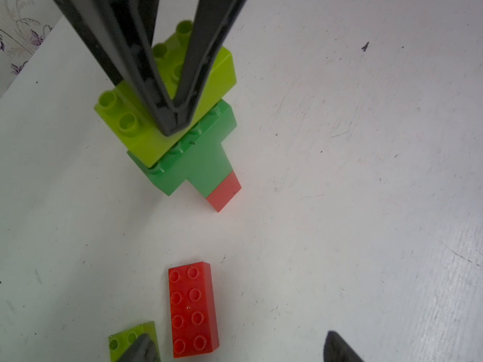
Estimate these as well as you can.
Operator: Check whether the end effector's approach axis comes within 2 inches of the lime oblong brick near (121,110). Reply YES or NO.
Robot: NO
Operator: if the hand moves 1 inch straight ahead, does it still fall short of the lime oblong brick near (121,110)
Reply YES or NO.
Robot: YES
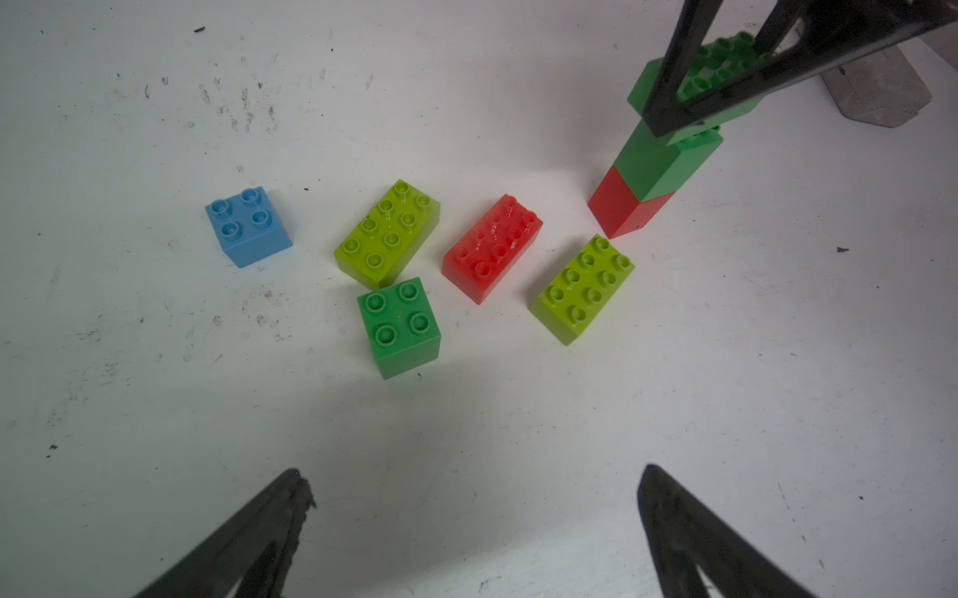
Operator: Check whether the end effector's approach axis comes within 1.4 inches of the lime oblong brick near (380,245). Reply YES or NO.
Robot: NO
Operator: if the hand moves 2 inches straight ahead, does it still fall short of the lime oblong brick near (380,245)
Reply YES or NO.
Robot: YES
